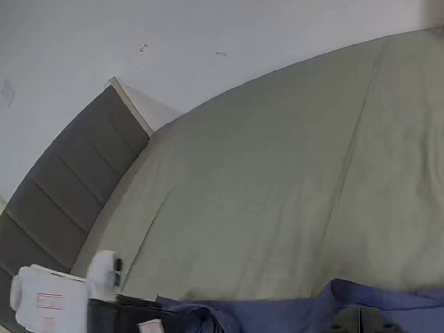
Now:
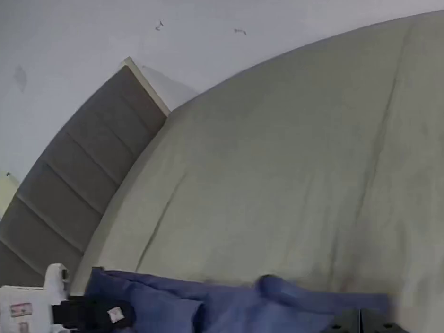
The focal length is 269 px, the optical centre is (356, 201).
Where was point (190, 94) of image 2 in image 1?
[172, 115]
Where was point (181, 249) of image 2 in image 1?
[166, 264]
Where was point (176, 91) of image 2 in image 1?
[159, 112]
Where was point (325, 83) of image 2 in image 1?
[300, 105]
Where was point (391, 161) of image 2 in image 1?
[356, 178]
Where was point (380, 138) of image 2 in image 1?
[348, 158]
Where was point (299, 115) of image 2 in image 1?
[275, 136]
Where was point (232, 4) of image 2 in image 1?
[213, 27]
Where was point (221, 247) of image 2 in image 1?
[203, 261]
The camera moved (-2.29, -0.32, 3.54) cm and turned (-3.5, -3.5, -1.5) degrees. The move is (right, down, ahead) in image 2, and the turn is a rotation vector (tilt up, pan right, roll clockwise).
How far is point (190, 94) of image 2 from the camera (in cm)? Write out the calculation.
Match in image 1: (172, 115)
Lens distortion: too large to triangulate
Depth by eye ≈ 107.7 cm
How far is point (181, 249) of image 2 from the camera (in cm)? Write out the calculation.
Match in image 1: (166, 264)
Lens distortion: too large to triangulate
Depth by eye ≈ 42.1 cm
